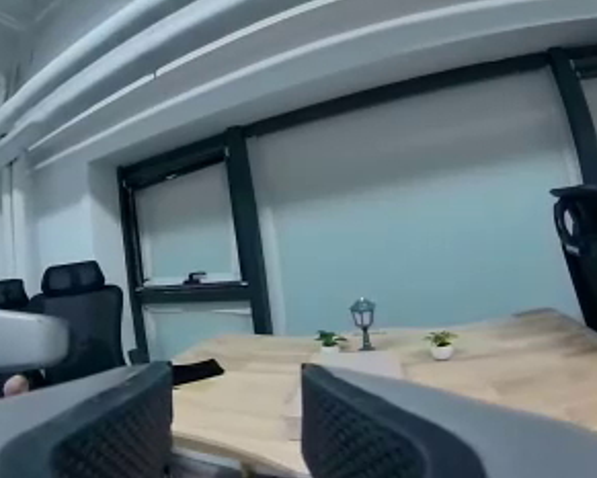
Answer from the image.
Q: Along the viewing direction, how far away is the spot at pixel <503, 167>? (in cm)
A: 131.7
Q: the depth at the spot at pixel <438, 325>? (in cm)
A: 143.5
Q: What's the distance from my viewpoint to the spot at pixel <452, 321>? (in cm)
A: 141.6
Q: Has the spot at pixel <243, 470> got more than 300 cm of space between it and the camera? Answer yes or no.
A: no
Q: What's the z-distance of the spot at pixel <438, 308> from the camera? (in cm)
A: 143.3
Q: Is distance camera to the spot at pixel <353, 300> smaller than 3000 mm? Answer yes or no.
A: yes
